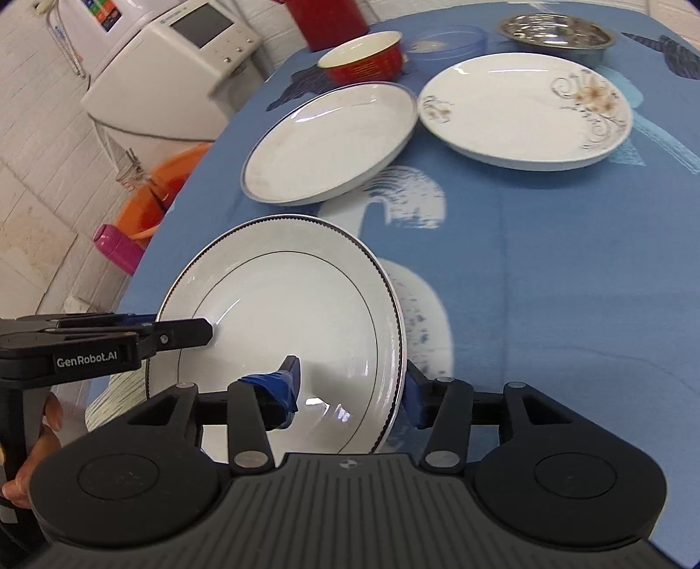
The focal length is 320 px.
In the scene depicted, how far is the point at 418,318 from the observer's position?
177 millimetres

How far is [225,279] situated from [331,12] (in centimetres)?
61.5

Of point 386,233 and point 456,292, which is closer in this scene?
point 456,292

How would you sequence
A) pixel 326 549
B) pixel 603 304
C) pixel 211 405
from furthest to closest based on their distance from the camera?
1. pixel 603 304
2. pixel 211 405
3. pixel 326 549

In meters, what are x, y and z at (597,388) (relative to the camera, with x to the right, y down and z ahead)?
(0.119, 0.050, 0.117)

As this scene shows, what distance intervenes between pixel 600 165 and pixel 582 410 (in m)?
0.171

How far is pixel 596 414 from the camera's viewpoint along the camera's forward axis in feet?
0.365

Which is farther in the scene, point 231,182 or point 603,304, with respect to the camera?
point 231,182

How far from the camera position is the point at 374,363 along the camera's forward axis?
0.140m

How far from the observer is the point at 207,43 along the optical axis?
506 mm

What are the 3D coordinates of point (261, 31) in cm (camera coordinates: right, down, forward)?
(-22.4, -64.4, 62.1)

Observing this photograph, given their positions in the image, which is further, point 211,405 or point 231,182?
point 231,182

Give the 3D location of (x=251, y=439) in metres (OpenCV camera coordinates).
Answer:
(-0.021, 0.034, 0.063)

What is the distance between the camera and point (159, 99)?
584 millimetres

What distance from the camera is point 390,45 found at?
294 mm

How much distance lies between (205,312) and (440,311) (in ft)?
0.456

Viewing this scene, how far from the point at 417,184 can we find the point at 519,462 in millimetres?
211

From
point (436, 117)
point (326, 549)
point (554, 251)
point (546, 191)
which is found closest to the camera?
point (326, 549)

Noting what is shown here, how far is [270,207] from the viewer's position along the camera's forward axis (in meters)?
0.294

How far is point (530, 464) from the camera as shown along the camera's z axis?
50 millimetres

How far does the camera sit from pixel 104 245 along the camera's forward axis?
528 millimetres

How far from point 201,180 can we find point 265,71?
0.541 meters

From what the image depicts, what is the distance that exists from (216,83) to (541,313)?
0.706 metres
